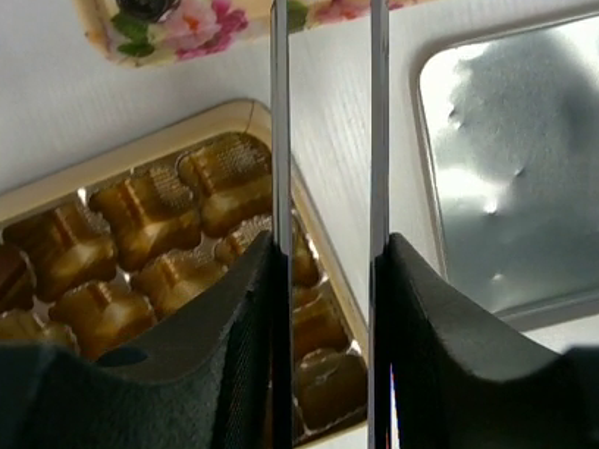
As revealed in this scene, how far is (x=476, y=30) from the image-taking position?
0.29 metres

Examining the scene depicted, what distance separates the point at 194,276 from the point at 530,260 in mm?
201

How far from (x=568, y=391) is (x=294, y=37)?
27.4cm

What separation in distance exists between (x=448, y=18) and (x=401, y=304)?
22.9 cm

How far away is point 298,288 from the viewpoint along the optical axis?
11.57 inches

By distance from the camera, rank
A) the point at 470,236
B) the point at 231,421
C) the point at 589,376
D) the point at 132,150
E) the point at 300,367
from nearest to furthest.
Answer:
1. the point at 589,376
2. the point at 231,421
3. the point at 132,150
4. the point at 300,367
5. the point at 470,236

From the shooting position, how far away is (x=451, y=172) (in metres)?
0.32

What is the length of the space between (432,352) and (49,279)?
0.844ft

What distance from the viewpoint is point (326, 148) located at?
0.31 metres

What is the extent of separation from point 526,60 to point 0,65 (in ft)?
0.89

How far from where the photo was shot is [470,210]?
33.1 centimetres

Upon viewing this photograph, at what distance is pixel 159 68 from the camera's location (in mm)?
293

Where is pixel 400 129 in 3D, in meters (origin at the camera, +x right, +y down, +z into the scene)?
(0.055, -0.052, 0.310)

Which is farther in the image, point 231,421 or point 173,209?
point 173,209

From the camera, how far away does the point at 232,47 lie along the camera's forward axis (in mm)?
274

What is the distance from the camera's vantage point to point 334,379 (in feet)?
1.06

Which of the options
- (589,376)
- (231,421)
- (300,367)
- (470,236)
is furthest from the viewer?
(470,236)

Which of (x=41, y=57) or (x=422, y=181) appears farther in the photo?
(x=422, y=181)

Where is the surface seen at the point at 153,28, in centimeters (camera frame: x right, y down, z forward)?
(-7.2, -9.7, 28.3)

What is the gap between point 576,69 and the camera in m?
0.30

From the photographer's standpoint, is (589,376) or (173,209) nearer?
(589,376)

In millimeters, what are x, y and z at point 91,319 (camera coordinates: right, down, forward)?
(-101, 46, 295)
